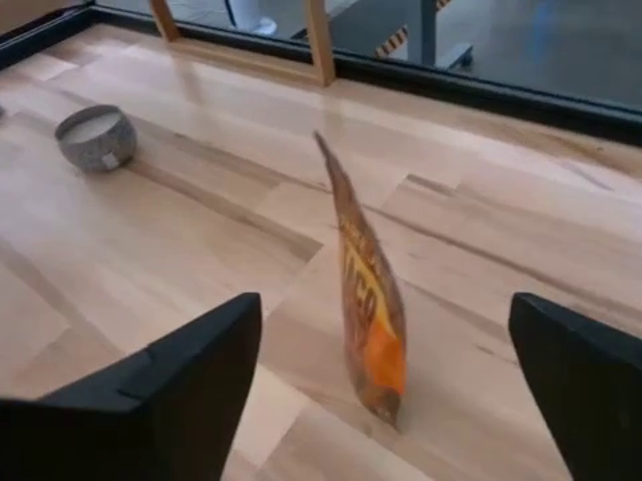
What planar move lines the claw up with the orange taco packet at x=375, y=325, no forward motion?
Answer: To point right at the orange taco packet at x=375, y=325, I need to shift 0.2 cm left and 3.3 cm down.
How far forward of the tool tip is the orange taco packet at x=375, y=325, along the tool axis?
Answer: The gripper's remaining advance to be level with the orange taco packet at x=375, y=325 is 4.6 cm.
